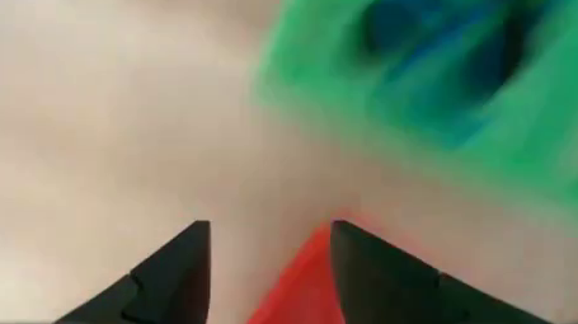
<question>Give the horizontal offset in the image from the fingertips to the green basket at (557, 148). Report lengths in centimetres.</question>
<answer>Right 13.7 centimetres</answer>
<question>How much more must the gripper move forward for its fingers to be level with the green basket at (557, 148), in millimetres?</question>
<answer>86 millimetres</answer>
